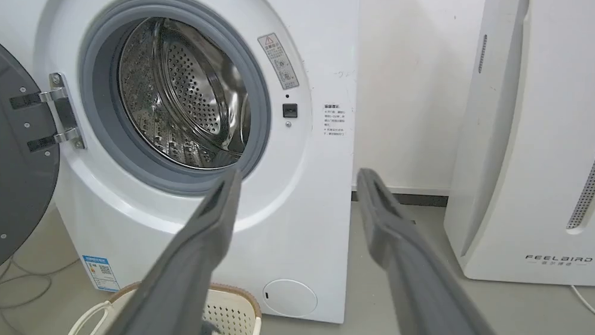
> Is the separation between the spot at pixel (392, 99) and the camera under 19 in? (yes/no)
No
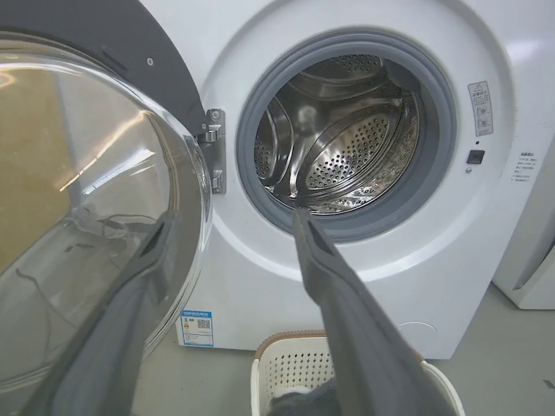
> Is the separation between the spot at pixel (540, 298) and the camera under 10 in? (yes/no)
No
